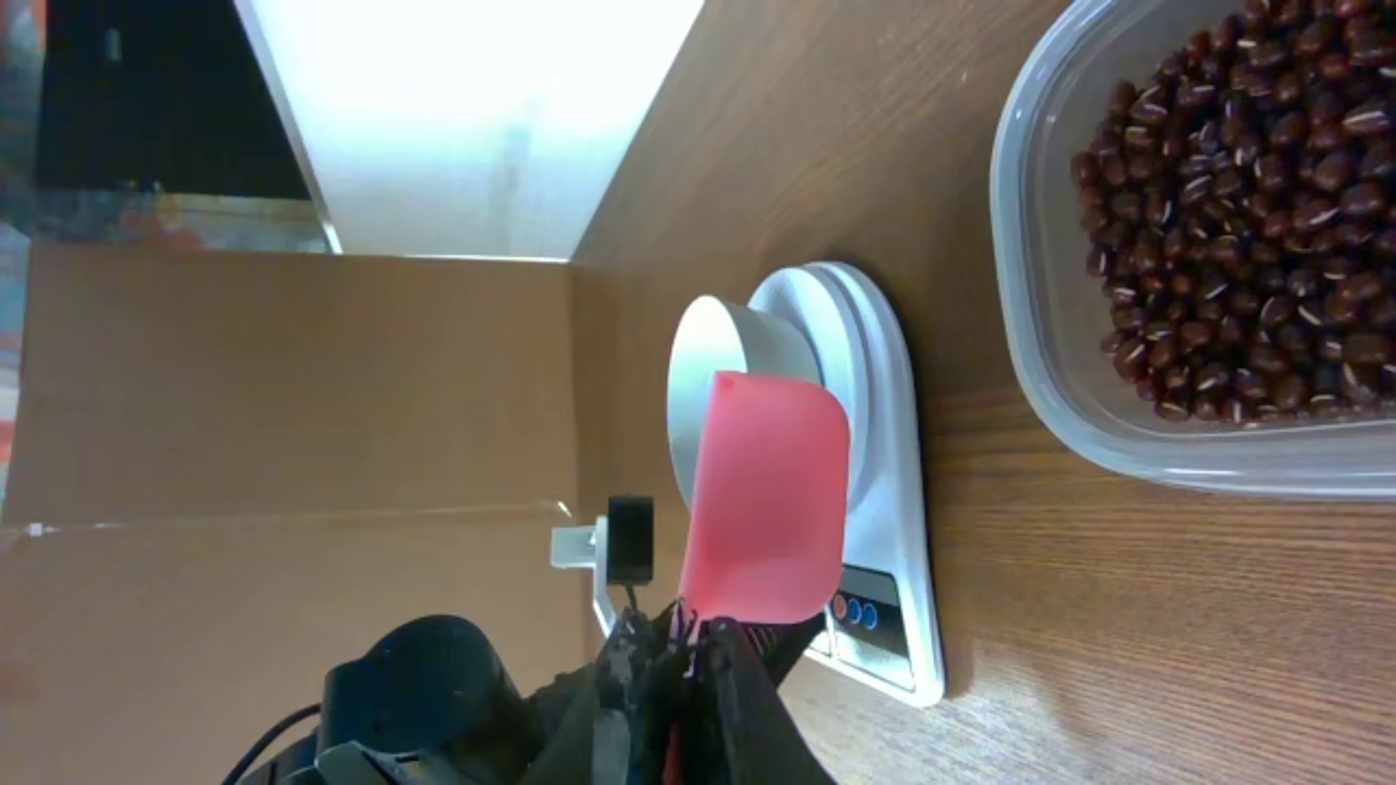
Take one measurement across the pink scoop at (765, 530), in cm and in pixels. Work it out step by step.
Physical size ~ 3.9 cm
Edge pixels: (755, 622), (784, 377)
Size in the image = sqrt((784 - 755)**2 + (622 - 377)**2) = 247 px
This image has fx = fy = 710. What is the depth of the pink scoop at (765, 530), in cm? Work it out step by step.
Depth = focal length * physical size / size in the image = 710 * 3.9 / 247 = 11.2 cm
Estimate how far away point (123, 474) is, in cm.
97.6
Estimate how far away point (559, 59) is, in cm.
68.3
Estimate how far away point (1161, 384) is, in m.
0.170
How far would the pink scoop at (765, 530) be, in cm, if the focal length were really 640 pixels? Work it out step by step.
Depth = focal length * physical size / size in the image = 640 * 3.9 / 247 = 10.1 cm
